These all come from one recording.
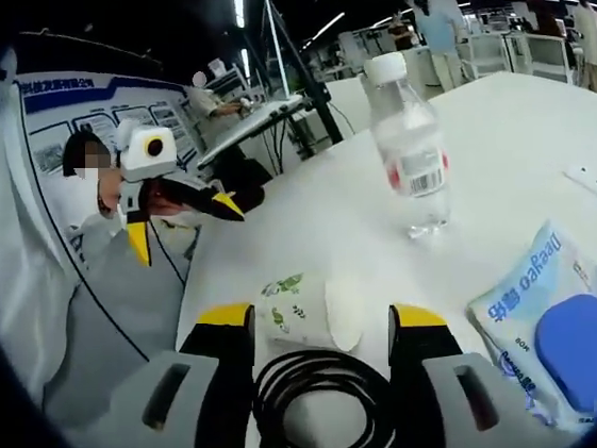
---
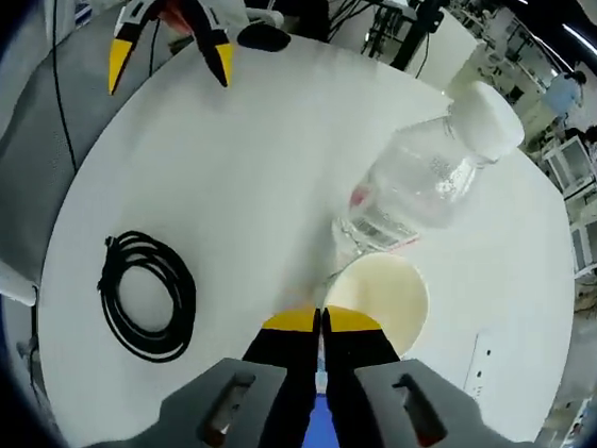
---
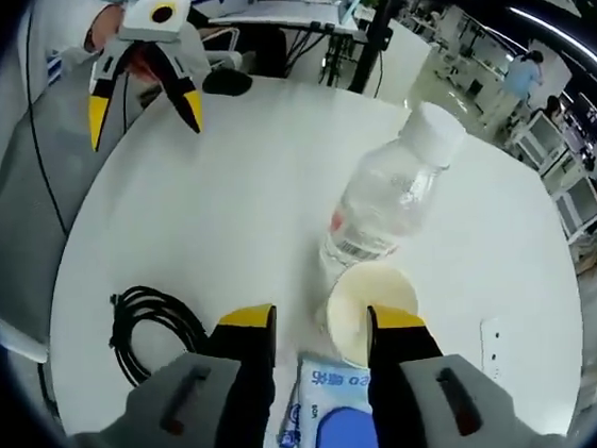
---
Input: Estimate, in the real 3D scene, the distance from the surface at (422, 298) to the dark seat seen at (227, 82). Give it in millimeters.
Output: 459mm.
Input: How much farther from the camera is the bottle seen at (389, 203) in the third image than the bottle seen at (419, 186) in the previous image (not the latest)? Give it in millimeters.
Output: 23mm.
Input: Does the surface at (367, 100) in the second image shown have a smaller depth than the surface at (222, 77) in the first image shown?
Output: Yes.
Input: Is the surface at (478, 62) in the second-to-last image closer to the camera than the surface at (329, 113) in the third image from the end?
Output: No.
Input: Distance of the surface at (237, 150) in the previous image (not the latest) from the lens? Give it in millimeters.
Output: 227mm.
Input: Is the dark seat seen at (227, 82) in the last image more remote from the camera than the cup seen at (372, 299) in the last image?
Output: Yes.
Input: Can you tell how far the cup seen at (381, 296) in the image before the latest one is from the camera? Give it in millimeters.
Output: 128mm.
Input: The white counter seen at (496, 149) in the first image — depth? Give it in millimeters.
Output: 226mm.
